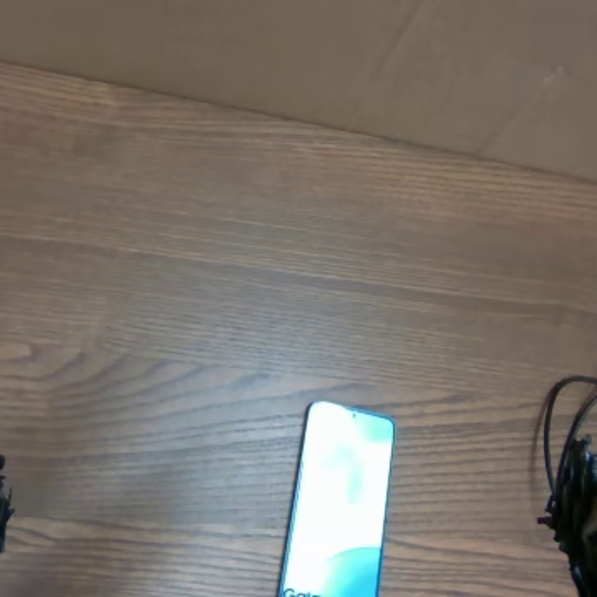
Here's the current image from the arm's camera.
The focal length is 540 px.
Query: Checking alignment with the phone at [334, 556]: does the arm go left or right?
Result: Looks like right.
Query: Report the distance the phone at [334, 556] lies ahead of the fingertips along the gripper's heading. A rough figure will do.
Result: 21 cm.
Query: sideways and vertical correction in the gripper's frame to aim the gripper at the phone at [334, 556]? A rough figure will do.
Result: Go 5 cm right and 28 cm down.
